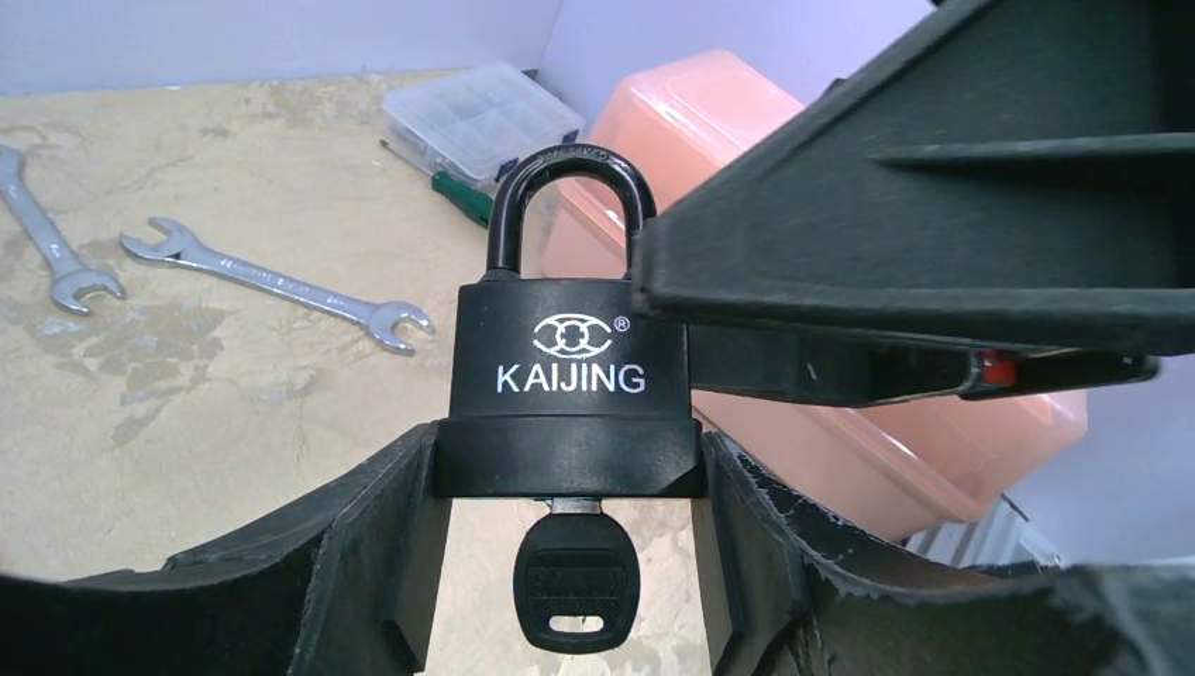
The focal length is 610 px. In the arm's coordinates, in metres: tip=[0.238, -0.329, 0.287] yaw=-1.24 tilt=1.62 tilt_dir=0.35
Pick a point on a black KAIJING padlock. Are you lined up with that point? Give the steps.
Black KAIJING padlock: pixel (571, 372)
Going straight down, the gripper lands at: (574, 442)
Offset right in the image ≈ -0.010 m
Offset up in the image ≈ -0.002 m
Image right, in the arm's axes = (cos(yaw), sin(yaw)) = (cos(-1.24), sin(-1.24)) = (0.325, -0.946)
Image up, in the arm's axes = (-sin(yaw), cos(yaw)) = (0.946, 0.325)
Move = offset right · image right + offset up · image up = -0.010 · (0.325, -0.946) + (-0.002) · (0.946, 0.325) = (-0.005, 0.009) m
New position = tip + move = (0.238, -0.329) + (-0.005, 0.009) = (0.233, -0.320) m
Length of the move = √((-0.005)² + 0.009²) = 0.010 m
Lined up (within 0.02 m)? 0.010 < 0.02, so yes
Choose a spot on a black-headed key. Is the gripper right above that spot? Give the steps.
Black-headed key: pixel (574, 580)
Going straight down, the gripper lands at: (574, 442)
Offset right in the image ≈ -0.001 m
Offset up in the image ≈ -0.036 m
Image right, in the arm's axes = (cos(yaw), sin(yaw)) = (cos(-1.24), sin(-1.24)) = (0.325, -0.946)
Image up, in the arm's axes = (-sin(yaw), cos(yaw)) = (0.946, 0.325)
Move = offset right · image right + offset up · image up = -0.001 · (0.325, -0.946) + (-0.036) · (0.946, 0.325) = (-0.034, -0.011) m
New position = tip + move = (0.238, -0.329) + (-0.034, -0.011) = (0.204, -0.340) m
Length of the move = √((-0.034)² + (-0.011)²) = 0.036 m
Lined up (within 0.02 m)? 0.036 ≥ 0.02, so no
